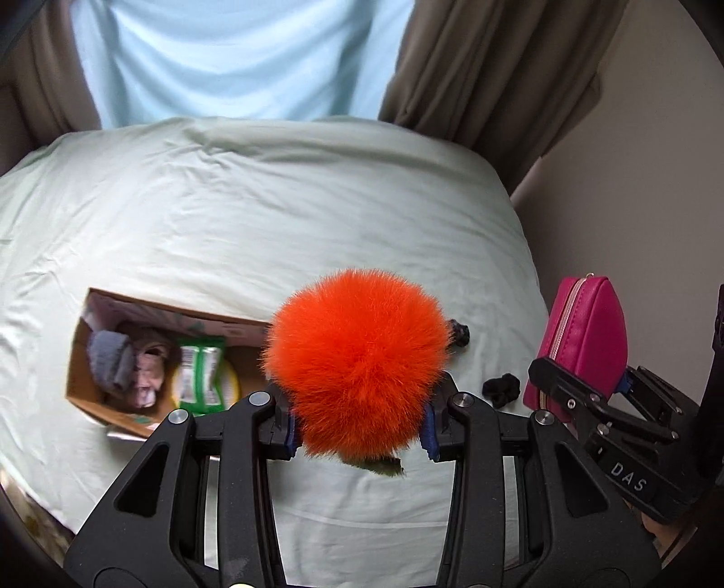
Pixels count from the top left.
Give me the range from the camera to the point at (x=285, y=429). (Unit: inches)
about 2.7 in
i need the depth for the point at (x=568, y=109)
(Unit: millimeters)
about 536 mm
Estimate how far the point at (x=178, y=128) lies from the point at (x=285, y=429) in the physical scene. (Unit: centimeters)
about 82.2 cm
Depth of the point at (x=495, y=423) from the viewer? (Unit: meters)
about 0.061 m
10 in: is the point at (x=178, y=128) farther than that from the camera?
yep
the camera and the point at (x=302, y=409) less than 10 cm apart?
yep
